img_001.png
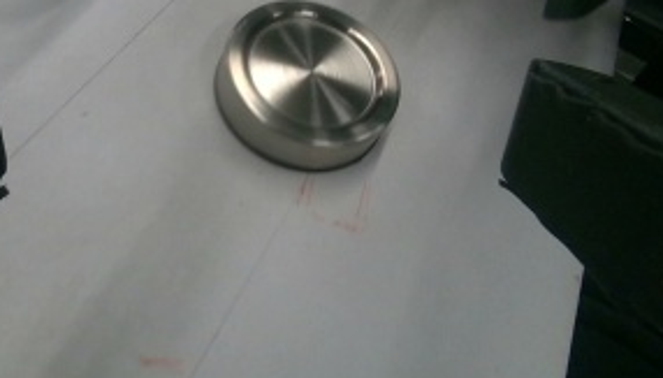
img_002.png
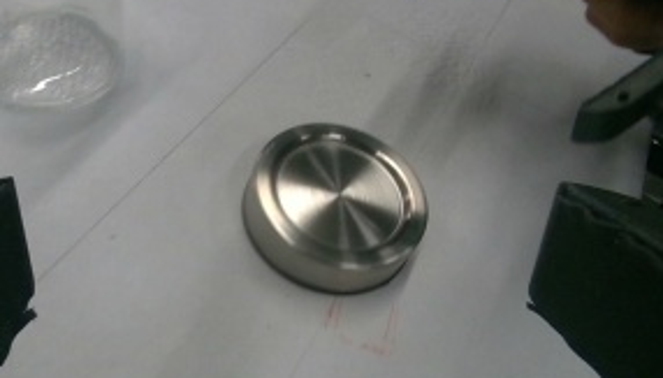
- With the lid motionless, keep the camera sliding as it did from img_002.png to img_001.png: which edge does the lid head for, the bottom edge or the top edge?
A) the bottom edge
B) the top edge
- B
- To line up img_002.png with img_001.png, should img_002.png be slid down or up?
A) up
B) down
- A
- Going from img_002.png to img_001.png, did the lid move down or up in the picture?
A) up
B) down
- A
